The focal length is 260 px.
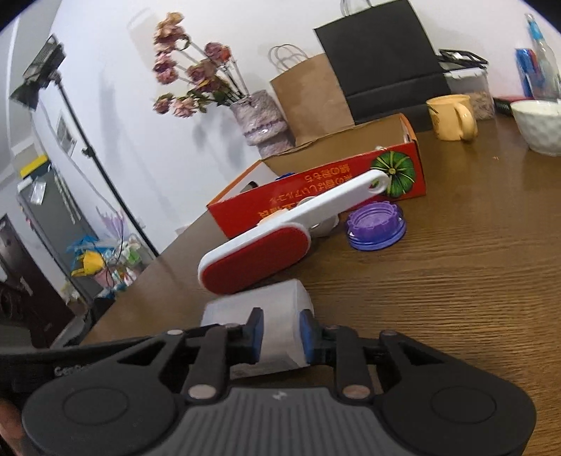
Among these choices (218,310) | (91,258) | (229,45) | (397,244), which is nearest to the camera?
(218,310)

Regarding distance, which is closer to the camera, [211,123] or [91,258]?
[211,123]

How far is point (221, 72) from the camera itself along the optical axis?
0.650 m

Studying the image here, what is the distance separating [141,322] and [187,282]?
0.100 m

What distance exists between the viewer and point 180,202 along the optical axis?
51.86 inches

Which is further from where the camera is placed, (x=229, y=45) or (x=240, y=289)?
(x=229, y=45)

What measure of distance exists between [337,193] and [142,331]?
1.065 feet

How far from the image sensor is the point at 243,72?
2.463 ft

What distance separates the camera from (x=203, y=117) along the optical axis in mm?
936

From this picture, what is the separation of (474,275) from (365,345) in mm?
143

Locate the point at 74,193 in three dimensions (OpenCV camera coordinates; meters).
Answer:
(-2.170, -0.426, 2.130)

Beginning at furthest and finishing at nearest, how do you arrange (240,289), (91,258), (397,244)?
(91,258), (240,289), (397,244)

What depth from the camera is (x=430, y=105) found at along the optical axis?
0.401 m

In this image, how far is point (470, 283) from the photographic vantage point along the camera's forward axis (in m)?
0.157

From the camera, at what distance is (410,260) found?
21.2 centimetres

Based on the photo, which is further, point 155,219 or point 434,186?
point 155,219

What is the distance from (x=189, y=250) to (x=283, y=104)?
50.8cm

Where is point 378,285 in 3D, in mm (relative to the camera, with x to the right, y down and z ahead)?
(82, 47, 205)

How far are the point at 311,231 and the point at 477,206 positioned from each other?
0.646ft

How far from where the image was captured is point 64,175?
2024mm

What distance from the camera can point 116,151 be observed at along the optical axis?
4.357ft

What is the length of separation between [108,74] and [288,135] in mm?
1088

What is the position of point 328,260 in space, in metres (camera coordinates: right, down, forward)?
(0.050, 0.034, 0.269)
